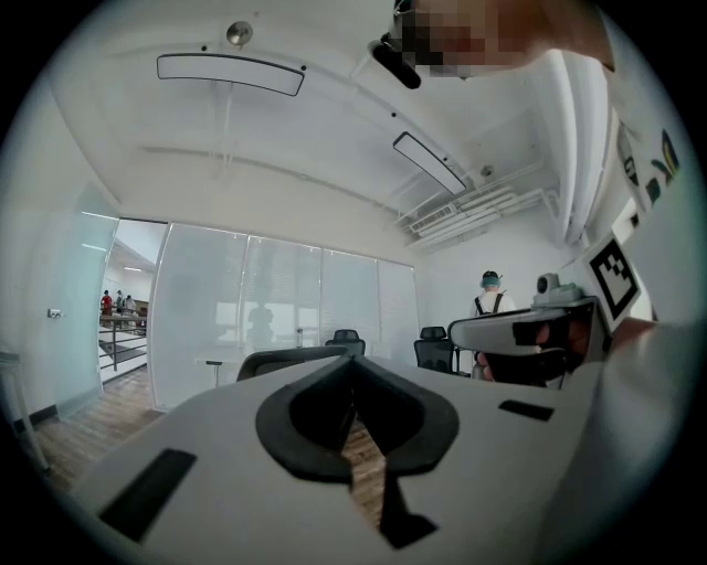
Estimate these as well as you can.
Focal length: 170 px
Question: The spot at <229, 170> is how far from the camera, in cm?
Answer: 198.6 centimeters

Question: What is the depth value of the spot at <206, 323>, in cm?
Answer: 157.8 centimeters

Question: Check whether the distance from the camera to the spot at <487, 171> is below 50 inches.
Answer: No

